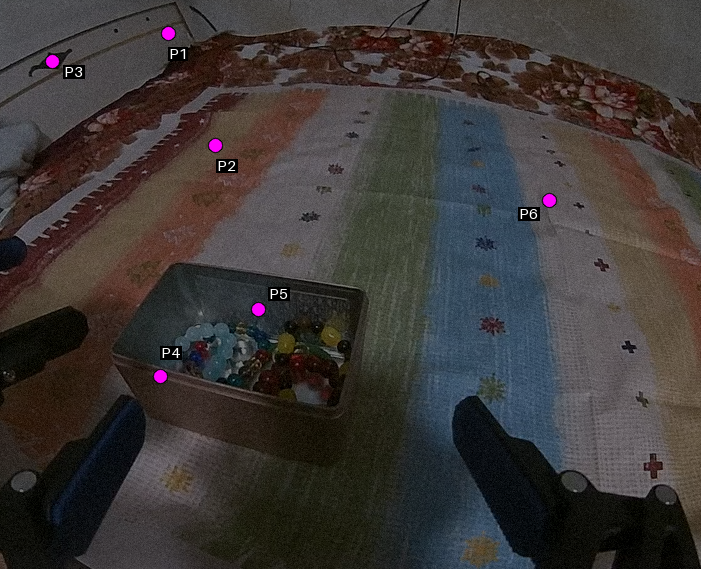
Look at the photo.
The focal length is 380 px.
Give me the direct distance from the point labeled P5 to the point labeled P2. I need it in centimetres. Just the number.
40.6

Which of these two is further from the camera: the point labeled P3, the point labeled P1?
point labeled P1

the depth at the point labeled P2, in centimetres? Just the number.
56.3

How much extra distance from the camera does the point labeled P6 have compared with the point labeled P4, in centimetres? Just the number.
25.7

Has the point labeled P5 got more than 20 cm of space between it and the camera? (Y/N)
Y

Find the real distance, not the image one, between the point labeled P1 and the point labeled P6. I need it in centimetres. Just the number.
124.8

